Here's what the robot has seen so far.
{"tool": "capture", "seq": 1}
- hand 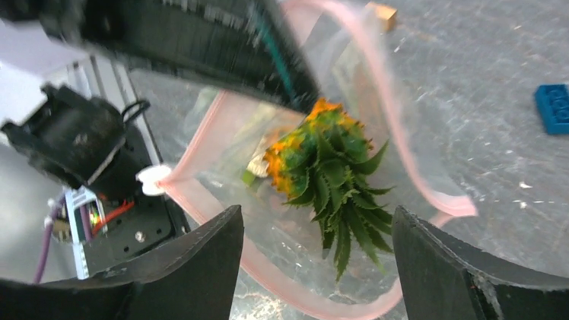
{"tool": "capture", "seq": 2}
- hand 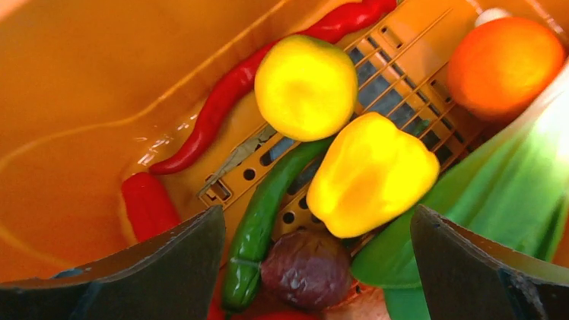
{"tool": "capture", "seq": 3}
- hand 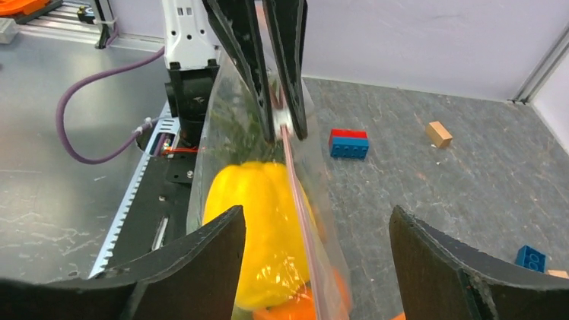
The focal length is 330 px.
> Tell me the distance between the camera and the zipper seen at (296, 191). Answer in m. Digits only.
0.150
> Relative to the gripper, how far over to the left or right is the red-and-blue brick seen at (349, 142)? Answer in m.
right 0.050
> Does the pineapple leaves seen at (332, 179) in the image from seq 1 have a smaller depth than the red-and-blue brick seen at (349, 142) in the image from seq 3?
Yes
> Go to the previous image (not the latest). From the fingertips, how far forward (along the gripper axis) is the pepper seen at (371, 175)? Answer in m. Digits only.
0.051
